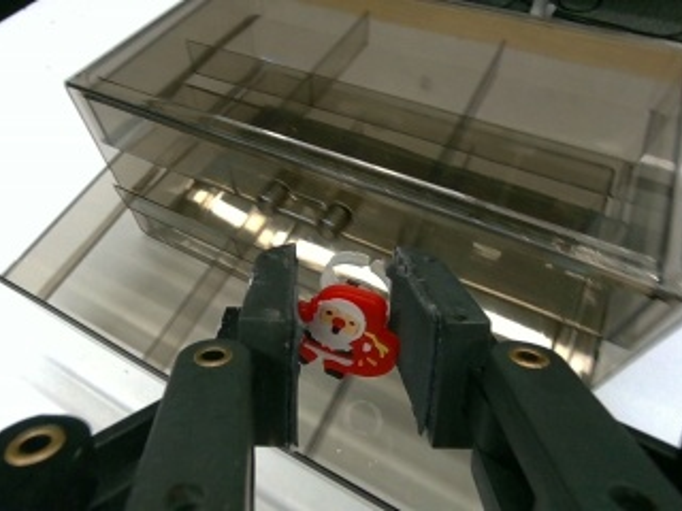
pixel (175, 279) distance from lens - 0.250 metres
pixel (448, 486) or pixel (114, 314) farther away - pixel (114, 314)
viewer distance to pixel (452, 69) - 0.229 metres
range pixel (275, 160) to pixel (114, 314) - 0.141 metres
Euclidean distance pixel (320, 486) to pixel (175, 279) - 0.131 metres
